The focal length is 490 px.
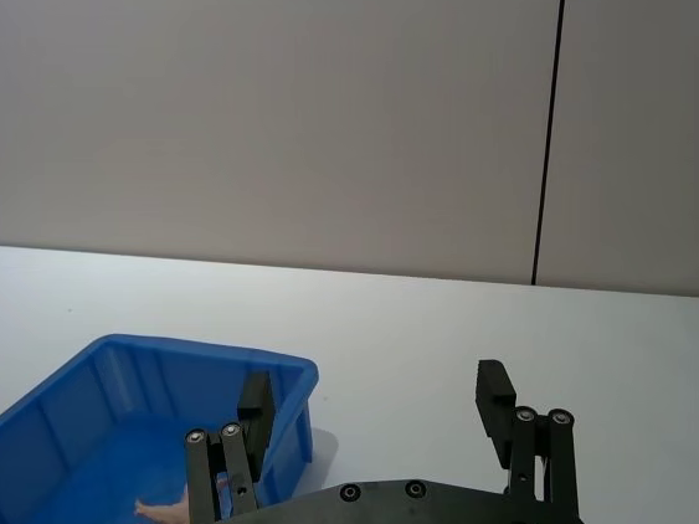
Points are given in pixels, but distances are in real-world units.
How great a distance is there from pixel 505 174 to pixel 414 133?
102 mm

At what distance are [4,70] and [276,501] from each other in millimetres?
597

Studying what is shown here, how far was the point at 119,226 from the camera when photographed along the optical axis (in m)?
0.653

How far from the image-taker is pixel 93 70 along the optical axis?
1.815ft

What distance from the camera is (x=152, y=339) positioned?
36.4 cm

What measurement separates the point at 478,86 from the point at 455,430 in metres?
0.312

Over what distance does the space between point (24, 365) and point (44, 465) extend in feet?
0.596

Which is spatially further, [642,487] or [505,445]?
[642,487]

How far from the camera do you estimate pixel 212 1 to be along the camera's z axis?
1.607ft

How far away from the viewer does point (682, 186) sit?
0.448 metres

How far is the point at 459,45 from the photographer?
44.8 cm

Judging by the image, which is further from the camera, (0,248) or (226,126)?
(0,248)

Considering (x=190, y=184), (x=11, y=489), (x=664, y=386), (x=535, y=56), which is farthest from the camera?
(x=190, y=184)

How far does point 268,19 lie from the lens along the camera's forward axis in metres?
0.484

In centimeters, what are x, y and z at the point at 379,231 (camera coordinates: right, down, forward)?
(3.4, -3.5, 55.9)

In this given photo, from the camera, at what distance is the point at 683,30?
0.392 m

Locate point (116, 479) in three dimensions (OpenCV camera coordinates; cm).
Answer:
(-15.8, 14.8, 33.5)

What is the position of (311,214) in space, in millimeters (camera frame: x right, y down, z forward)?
(-45, -56, 571)

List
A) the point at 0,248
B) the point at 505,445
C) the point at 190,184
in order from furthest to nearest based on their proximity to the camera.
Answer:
1. the point at 0,248
2. the point at 190,184
3. the point at 505,445

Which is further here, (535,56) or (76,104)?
(76,104)

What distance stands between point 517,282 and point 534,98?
19.8 centimetres

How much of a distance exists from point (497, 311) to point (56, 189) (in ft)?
1.893

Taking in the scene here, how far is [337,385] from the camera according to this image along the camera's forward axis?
41.1cm
